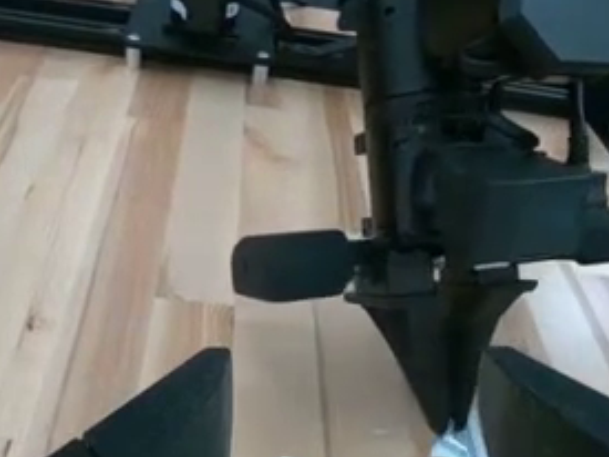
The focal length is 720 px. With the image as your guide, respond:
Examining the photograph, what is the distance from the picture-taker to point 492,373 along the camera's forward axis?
0.101 meters

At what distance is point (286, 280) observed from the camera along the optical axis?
0.304 metres

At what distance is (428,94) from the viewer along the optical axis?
0.307m

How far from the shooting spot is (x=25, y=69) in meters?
0.565

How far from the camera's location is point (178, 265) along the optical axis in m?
0.411

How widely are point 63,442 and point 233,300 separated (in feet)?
0.405

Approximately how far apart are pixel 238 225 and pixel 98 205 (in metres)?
0.087

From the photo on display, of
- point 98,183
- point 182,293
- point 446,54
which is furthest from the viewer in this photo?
point 98,183

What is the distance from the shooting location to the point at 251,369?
14.02 inches

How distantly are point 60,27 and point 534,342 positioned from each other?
17.82 inches

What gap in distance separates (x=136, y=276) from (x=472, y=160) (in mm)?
199

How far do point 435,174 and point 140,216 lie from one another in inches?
8.22

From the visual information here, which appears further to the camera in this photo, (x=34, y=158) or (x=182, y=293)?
(x=34, y=158)

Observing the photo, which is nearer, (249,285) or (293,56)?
(249,285)

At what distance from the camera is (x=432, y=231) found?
0.313 metres

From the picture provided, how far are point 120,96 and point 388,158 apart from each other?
1.008ft

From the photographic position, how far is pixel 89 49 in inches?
24.05

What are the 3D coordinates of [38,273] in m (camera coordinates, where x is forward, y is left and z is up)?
(0.385, 0.144, -0.025)

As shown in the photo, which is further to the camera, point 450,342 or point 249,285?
point 450,342

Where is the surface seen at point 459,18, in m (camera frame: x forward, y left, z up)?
(0.275, -0.058, 0.079)

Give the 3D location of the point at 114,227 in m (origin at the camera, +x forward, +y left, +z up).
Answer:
(0.428, 0.114, 0.000)

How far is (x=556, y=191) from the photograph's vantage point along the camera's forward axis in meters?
0.280

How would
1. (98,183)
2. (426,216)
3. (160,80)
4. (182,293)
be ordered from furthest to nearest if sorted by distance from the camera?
(160,80)
(98,183)
(182,293)
(426,216)
